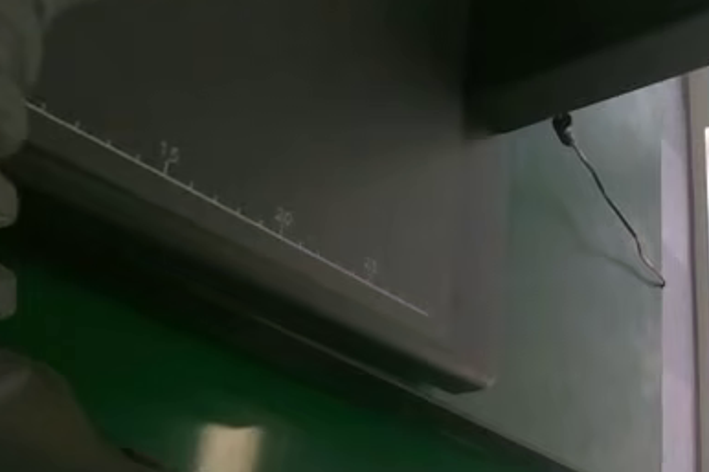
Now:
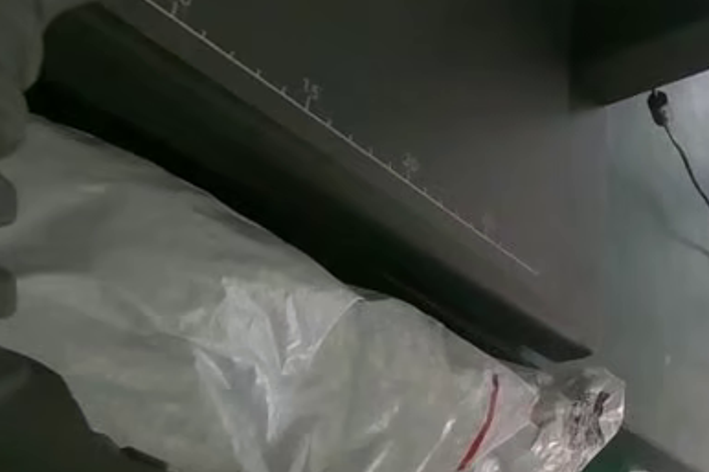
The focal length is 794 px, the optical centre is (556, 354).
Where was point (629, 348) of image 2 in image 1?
[534, 368]
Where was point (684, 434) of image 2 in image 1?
[595, 448]
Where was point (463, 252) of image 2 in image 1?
[344, 300]
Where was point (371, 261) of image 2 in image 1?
[249, 312]
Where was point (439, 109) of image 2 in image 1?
[315, 156]
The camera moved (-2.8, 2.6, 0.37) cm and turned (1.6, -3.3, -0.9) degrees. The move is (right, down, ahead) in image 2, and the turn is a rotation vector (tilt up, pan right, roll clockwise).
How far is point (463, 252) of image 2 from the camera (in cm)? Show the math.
In image 1: (344, 300)
Lens distortion: small
Corrected for the turn = (344, 300) rotated by (-1.6, 3.3, 0.9) degrees = (393, 320)
Shift in x = 393 - 463 = -70 px
Pixels from centre = 393 - 556 = -163 px
Depth = (focal length × move right - pixels from centre × move ahead) / shift = (794 × (-2.8) - (-163) × 0.37) / (-70) = (-2223.2 - (-60.31)) / (-70) = -2162.89 / (-70) = 30.9 cm
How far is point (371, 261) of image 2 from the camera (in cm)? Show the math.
In image 1: (249, 312)
Lens distortion: small
Corrected for the turn = (249, 312) rotated by (-1.6, 3.3, 0.9) degrees = (301, 330)
Shift in x = 301 - 371 = -70 px
Pixels from centre = 301 - 556 = -255 px
Depth = (focal length × move right - pixels from centre × move ahead) / shift = (794 × (-2.8) - (-255) × 0.37) / (-70) = (-2223.2 - (-94.35)) / (-70) = -2128.85 / (-70) = 30.4 cm
